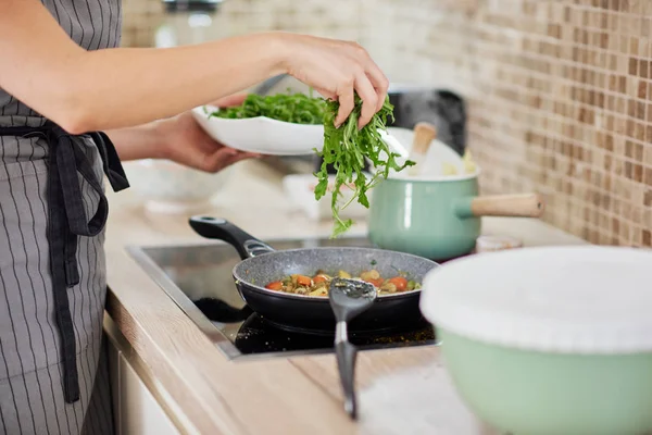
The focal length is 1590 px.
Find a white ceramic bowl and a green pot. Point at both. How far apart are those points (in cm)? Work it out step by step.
White ceramic bowl: at (261, 134), depth: about 237.1 cm
Green pot: at (438, 214), depth: about 239.2 cm
Offset across the image: about 29.1 cm
Depth offset = 239.2 - 237.1 = 2.1 cm
Total distance = sqrt(offset across the image^2 + depth offset^2) = sqrt(29.1^2 + 2.1^2) = 29.2 cm
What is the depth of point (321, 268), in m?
2.259
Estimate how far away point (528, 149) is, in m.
2.815
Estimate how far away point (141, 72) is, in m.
1.855
